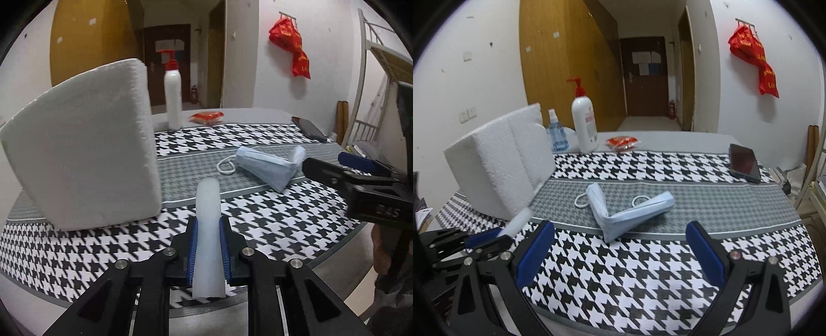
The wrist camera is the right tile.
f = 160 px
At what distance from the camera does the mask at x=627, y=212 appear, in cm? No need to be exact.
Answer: Measured from the camera, the mask at x=627, y=212 is 17 cm away.
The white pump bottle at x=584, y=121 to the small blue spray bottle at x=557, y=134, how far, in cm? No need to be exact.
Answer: The segment joining the white pump bottle at x=584, y=121 and the small blue spray bottle at x=557, y=134 has a length of 12 cm.
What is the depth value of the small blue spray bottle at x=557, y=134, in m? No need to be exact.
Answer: The small blue spray bottle at x=557, y=134 sits 0.43 m from the camera.
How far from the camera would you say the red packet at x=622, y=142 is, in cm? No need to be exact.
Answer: The z-distance from the camera to the red packet at x=622, y=142 is 39 cm.
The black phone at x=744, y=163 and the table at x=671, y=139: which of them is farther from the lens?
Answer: Seen from the camera, of the black phone at x=744, y=163 and the table at x=671, y=139 the further one is the table.
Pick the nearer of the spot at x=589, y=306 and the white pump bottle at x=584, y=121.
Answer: Between the spot at x=589, y=306 and the white pump bottle at x=584, y=121, the lens is nearest to the spot at x=589, y=306.
